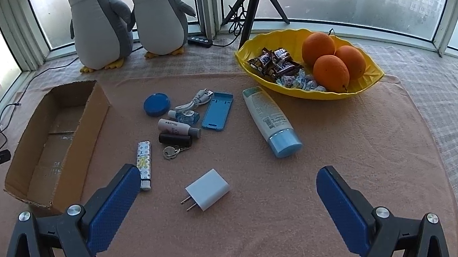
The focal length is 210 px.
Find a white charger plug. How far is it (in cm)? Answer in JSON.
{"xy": [208, 189], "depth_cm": 24.4}
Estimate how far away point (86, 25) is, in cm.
40.2
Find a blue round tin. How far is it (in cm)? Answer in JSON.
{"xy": [156, 104], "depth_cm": 36.5}
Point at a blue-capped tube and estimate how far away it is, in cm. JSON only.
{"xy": [271, 122], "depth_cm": 30.2}
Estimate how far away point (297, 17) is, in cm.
53.7
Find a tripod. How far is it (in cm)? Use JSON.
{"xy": [254, 7], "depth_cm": 41.1}
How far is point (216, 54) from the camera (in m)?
0.48
